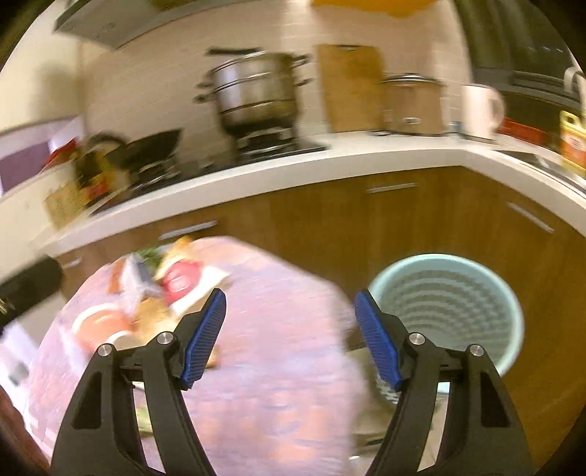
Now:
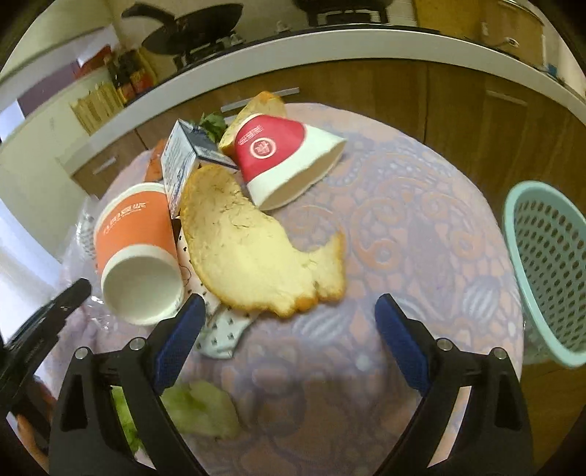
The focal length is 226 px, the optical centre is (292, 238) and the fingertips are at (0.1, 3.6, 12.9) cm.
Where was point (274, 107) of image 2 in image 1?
[189, 252]
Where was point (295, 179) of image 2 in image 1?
[196, 304]
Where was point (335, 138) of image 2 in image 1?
[223, 273]
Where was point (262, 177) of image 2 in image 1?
[178, 302]
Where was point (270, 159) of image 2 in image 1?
[182, 292]
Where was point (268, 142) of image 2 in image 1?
[182, 280]
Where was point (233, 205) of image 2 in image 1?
[160, 320]
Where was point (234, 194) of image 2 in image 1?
[163, 313]
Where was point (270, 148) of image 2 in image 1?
[182, 284]
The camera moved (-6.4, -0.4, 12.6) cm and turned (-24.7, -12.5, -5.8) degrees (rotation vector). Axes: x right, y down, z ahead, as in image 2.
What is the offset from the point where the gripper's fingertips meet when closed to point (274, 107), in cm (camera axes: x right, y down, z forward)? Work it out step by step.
Match in image 1: (189, 252)
Lens distortion: too large to triangulate
Estimated depth: about 20.4 cm
Right of the camera: about -1.9 cm
Down from the camera: about -13.5 cm
From the fingertips = (right, down, depth) - fingertips = (-1.9, -13.5, 20.4) - (0.1, 3.6, 12.9) = (-2.0, -17.1, 7.5) cm
Is that point where the fingertips would close? no
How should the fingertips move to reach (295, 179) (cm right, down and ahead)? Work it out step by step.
Match in image 1: (196, 304)
Lens distortion: too large to triangulate
Estimated depth: about 16.2 cm
Right of the camera = (x - centre x) * depth / focal length = (295 - 292) * 16.2 / 226 = 0.2 cm
Down from the camera = (y - centre y) * depth / focal length = (179 - 238) * 16.2 / 226 = -4.2 cm
From the fingertips = (right, down, depth) - fingertips = (0.2, -4.2, 16.2) - (0.1, 3.6, 12.9) = (0.1, -7.8, 3.3) cm
Is that point where the fingertips would close? no
